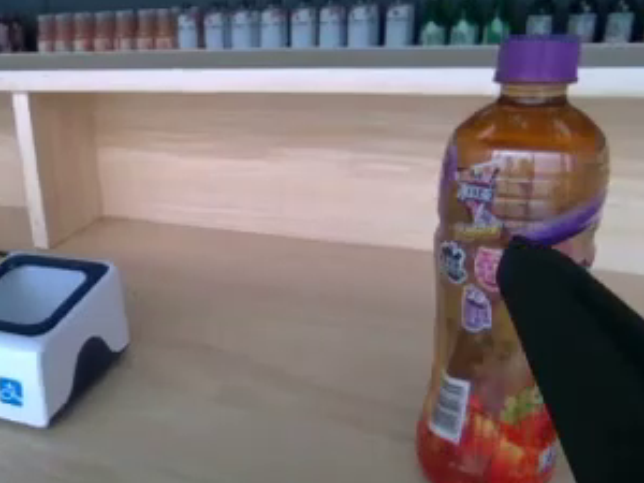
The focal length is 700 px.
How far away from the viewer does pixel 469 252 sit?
0.316 metres

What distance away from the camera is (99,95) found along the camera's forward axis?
28.00 inches

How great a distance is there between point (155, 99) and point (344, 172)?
205mm

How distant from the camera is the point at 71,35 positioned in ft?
7.168

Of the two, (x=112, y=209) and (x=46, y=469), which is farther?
(x=112, y=209)

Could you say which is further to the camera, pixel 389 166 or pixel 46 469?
pixel 389 166

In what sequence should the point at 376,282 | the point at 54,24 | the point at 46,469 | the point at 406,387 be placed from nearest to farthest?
1. the point at 46,469
2. the point at 406,387
3. the point at 376,282
4. the point at 54,24

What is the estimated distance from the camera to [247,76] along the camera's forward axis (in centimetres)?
55.7

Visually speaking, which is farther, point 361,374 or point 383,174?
point 383,174

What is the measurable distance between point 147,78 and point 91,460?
32.5 centimetres

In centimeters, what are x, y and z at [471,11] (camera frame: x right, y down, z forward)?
(35.6, -56.9, 188.1)

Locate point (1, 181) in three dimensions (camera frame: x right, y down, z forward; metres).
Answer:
(-0.380, -0.073, 0.777)

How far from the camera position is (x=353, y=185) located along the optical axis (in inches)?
26.57

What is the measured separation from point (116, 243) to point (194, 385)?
0.266 m

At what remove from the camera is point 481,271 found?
12.42 inches

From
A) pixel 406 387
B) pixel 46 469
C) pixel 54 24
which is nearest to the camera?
pixel 46 469

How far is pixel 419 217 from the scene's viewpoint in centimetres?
66.7

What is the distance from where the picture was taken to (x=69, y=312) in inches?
16.15

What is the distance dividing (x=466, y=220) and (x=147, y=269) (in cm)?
39.6

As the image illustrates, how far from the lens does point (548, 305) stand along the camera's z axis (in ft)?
0.384

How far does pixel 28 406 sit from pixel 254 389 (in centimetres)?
15.4

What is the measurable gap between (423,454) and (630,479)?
0.283 m

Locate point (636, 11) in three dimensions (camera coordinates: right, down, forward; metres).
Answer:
(0.709, -0.527, 1.821)
